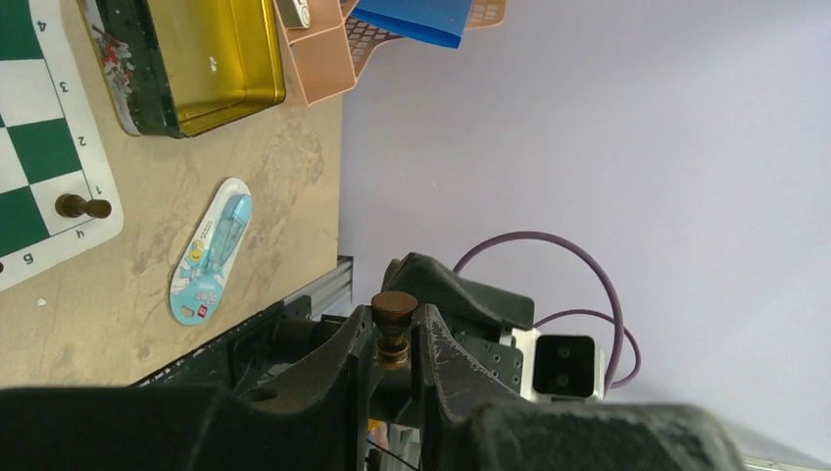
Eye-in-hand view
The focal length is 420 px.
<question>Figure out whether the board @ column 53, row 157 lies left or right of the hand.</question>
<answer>Left</answer>
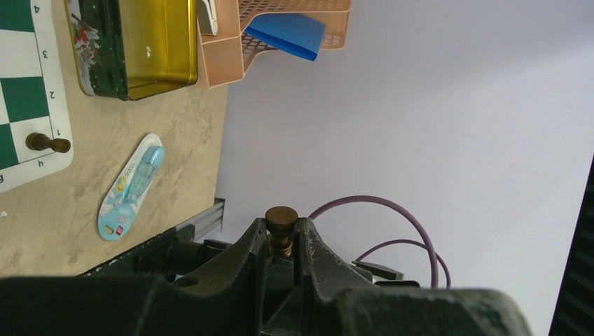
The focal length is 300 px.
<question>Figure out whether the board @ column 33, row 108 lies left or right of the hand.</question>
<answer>Left</answer>
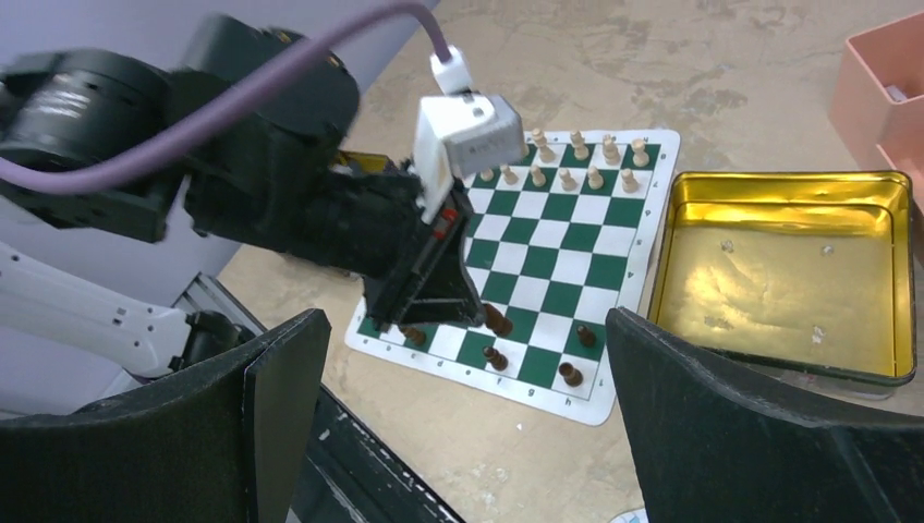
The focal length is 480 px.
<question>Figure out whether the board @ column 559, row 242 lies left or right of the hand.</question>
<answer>Right</answer>
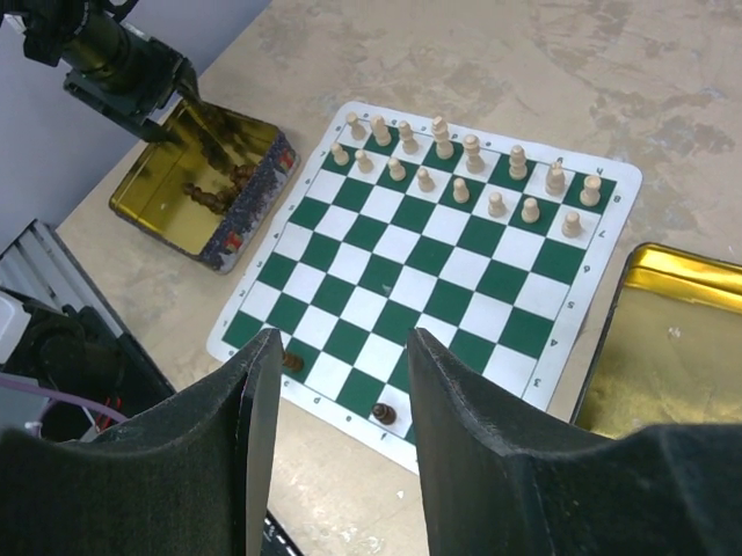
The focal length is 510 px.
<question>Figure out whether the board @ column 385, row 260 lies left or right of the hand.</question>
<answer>Right</answer>
